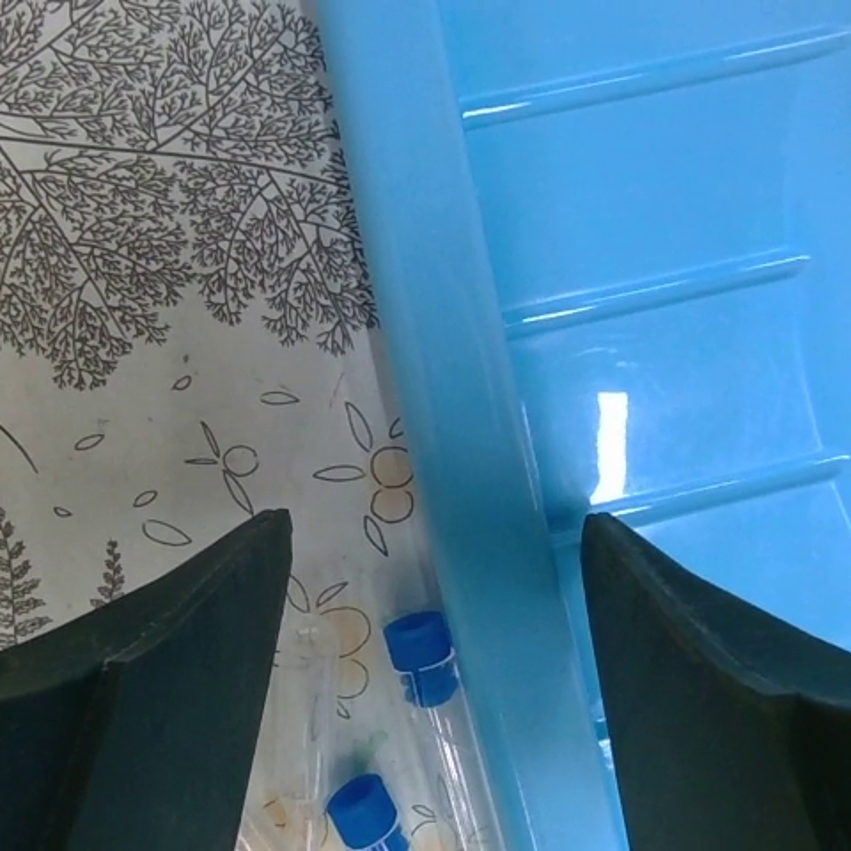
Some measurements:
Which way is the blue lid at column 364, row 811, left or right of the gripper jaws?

Hmm, left.

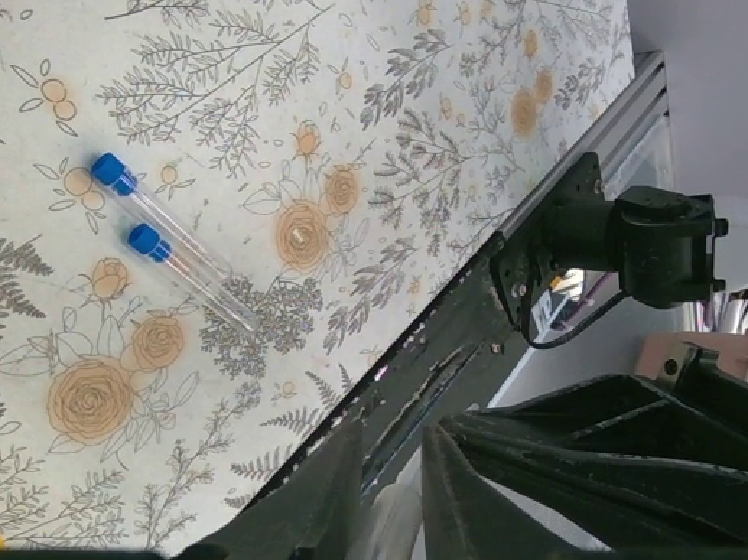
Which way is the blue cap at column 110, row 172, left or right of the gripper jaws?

Hmm, left.

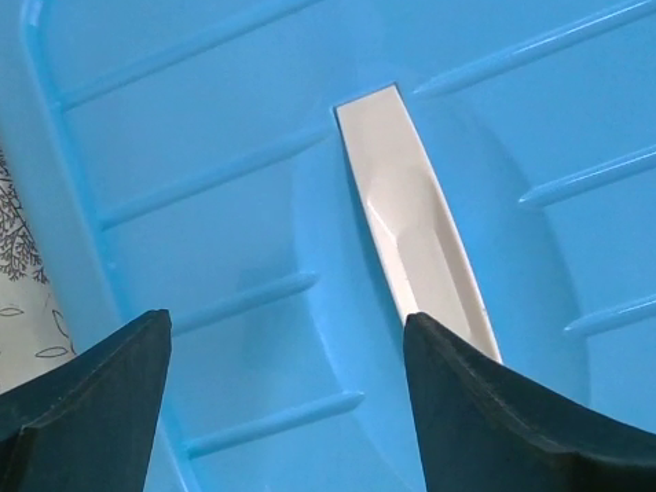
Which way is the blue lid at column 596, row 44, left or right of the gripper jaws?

Hmm, right.

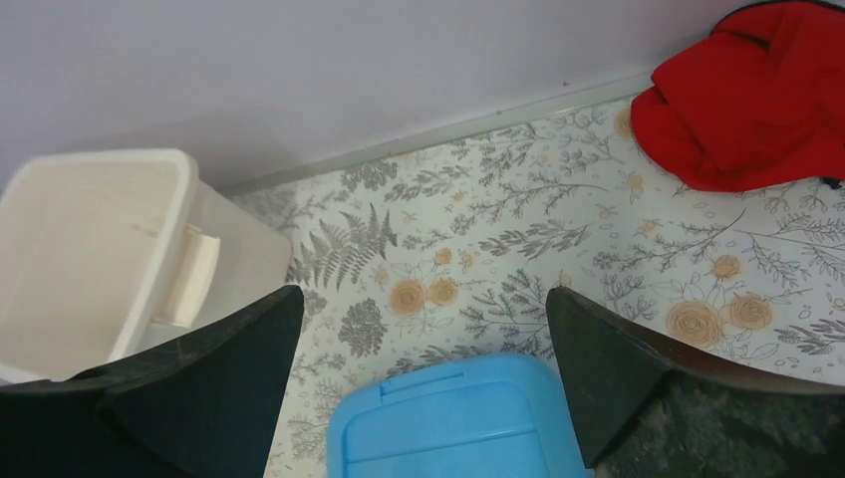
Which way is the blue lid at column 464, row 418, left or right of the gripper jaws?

Hmm, right.

